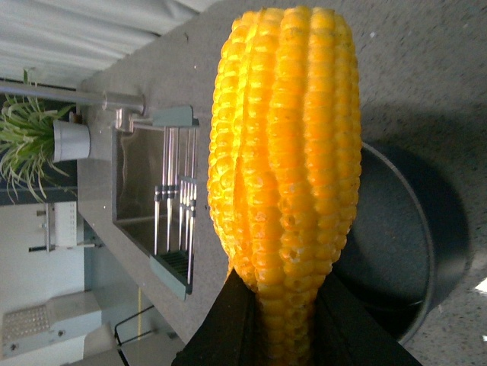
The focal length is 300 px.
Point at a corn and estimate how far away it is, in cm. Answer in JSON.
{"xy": [286, 142], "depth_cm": 7.2}
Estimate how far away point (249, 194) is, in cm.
7.4
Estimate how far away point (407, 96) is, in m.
0.243
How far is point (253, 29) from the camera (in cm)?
8.2
